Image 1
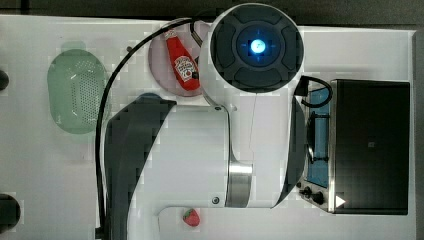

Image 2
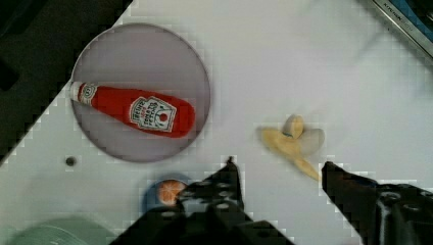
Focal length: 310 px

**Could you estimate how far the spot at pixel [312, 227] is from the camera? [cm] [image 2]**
57.7 centimeters

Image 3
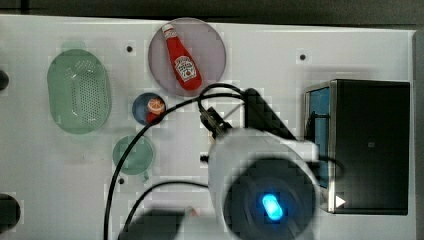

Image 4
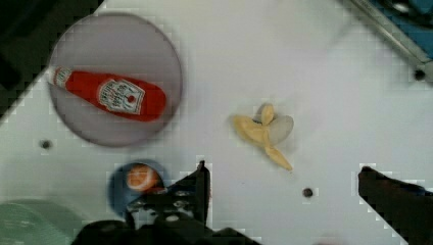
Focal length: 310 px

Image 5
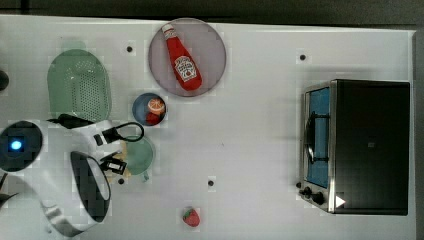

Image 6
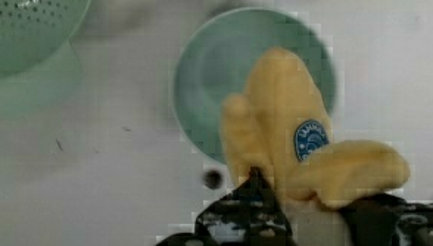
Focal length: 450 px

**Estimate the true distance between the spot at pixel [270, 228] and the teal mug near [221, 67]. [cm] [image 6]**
28.7 centimeters

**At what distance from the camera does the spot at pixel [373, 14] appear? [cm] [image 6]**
41.0 centimeters

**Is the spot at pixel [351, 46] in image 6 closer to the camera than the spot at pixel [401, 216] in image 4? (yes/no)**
no

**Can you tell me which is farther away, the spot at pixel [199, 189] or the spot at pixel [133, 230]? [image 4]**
the spot at pixel [199, 189]

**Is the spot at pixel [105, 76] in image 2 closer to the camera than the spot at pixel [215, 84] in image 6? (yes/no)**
no

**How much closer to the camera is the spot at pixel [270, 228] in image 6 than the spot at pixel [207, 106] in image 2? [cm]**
46.2 centimeters

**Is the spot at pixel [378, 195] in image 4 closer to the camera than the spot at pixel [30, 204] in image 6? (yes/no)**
yes

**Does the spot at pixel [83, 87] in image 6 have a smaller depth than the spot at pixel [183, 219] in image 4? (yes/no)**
no

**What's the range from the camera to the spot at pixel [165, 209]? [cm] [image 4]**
10.6 centimeters

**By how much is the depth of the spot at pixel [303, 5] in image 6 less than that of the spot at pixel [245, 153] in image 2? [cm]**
16.2 centimeters

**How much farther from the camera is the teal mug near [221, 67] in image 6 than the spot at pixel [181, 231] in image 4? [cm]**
30.0 centimeters

